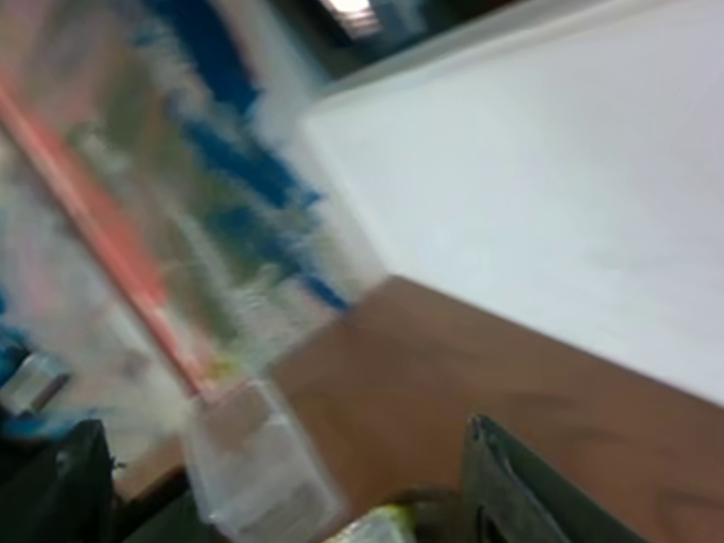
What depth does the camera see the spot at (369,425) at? 0.804 m.
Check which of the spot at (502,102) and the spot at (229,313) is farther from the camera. The spot at (229,313).
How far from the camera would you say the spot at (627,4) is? 0.386 m.
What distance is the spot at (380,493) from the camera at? 0.680 m.
